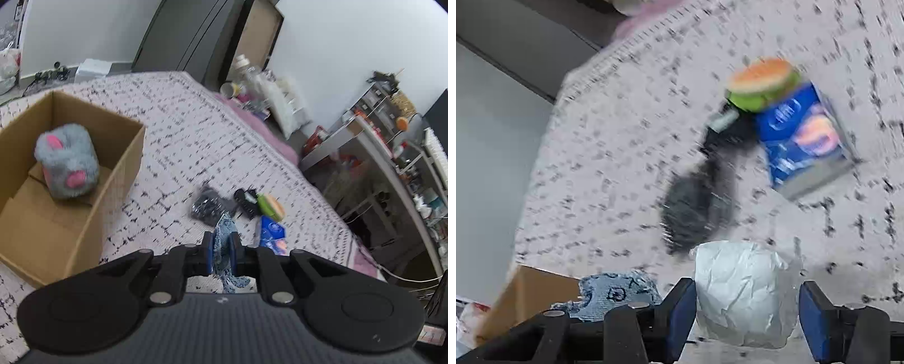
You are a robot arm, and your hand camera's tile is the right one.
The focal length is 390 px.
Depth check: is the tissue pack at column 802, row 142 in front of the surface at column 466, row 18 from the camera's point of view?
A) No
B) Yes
B
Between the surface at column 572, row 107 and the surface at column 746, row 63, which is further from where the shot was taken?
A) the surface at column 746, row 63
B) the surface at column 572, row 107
B
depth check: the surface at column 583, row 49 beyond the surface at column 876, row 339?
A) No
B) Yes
B
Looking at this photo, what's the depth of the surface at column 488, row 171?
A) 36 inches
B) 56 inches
B
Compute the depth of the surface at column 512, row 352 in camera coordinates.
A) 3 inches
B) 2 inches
A
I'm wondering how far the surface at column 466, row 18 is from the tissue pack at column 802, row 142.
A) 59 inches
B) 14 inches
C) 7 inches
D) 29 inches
A
